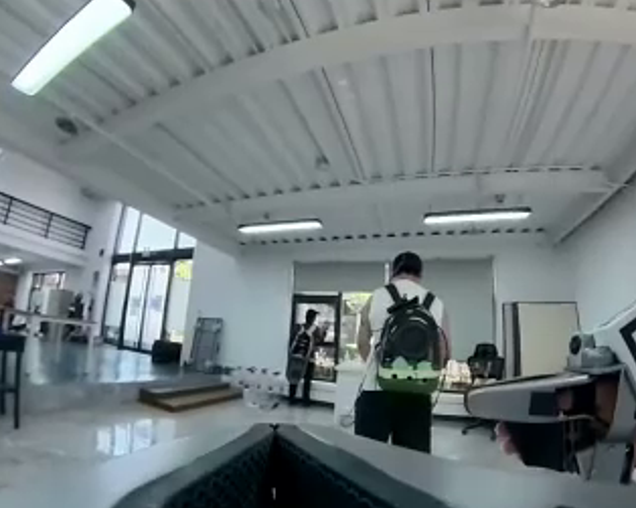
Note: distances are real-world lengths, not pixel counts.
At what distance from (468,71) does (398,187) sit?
1591 mm

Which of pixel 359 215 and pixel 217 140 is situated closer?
pixel 217 140

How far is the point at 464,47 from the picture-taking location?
173.2 centimetres

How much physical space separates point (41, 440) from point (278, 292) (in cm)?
427.4

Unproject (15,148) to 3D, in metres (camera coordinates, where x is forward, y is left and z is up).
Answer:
(2.153, 2.999, 1.152)

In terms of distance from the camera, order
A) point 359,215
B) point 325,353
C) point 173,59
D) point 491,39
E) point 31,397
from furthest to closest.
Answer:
1. point 325,353
2. point 359,215
3. point 31,397
4. point 173,59
5. point 491,39

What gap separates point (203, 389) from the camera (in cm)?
446.0

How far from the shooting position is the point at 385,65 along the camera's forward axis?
6.388 feet

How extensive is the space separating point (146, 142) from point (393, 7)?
2.509 metres

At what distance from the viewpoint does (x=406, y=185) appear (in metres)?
3.396

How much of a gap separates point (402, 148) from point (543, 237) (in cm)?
336.6

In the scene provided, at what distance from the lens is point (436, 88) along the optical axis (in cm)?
210.9

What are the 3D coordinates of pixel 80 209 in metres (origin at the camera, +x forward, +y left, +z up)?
(5.026, 4.703, 0.977)

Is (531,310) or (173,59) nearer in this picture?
(173,59)

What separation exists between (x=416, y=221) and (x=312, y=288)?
7.189ft

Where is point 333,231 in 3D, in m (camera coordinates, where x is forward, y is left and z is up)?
(5.208, -0.259, 0.377)

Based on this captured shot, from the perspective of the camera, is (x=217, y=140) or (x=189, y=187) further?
(x=189, y=187)

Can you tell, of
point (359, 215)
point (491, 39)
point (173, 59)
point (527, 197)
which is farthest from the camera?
point (359, 215)

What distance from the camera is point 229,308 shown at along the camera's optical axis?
18.641ft

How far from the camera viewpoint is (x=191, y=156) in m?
3.044

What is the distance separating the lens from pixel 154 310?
5061 millimetres

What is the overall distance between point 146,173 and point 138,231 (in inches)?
96.86

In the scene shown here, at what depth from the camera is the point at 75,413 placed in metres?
2.418
